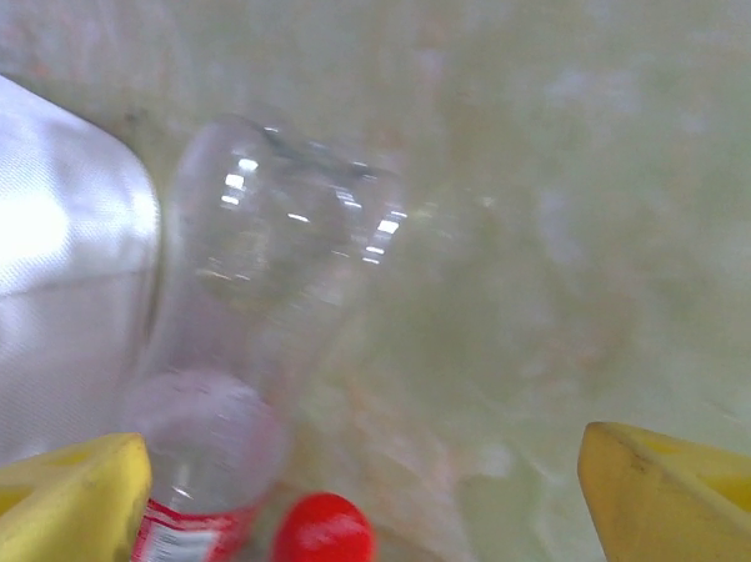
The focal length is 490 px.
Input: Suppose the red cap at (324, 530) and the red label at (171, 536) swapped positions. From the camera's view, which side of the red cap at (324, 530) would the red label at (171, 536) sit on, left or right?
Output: right
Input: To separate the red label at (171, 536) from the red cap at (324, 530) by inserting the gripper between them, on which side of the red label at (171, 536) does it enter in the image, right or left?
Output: right
